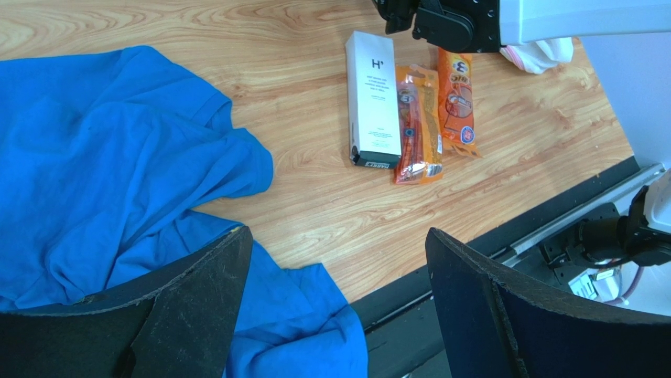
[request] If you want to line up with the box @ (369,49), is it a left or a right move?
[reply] Right
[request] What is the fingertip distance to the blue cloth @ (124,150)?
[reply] 0.262 m
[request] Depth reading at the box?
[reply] 0.435 m
